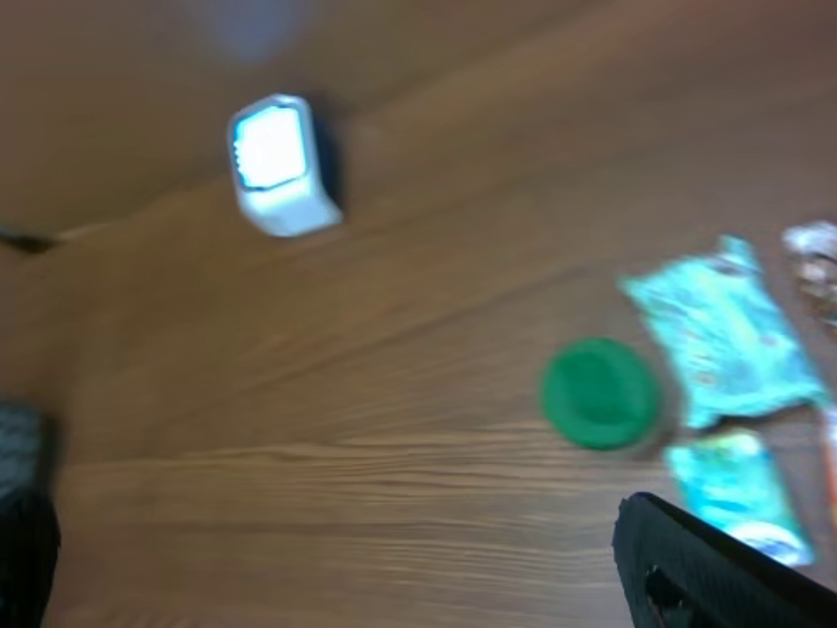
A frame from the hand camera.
How far forward is the teal packet near (726, 337), measured from the fingertips along where the gripper points? A rough figure will do.
About 10 inches.
is the teal packet near (726, 337) left of the jaws
(yes/no)
No.
